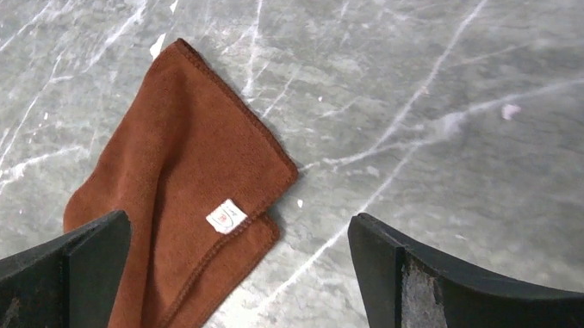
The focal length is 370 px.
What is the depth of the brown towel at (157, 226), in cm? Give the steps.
Actual size ≈ 14.5 cm
Edges: (93, 172), (232, 289)
Size in the image = √((232 - 93)² + (289 - 172)²) = 182 px
Depth = focal length · actual size / size in the image = 370 · 14.5 / 182 = 29.5 cm
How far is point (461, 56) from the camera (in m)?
0.233
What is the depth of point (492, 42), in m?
0.227
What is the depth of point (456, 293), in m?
0.071
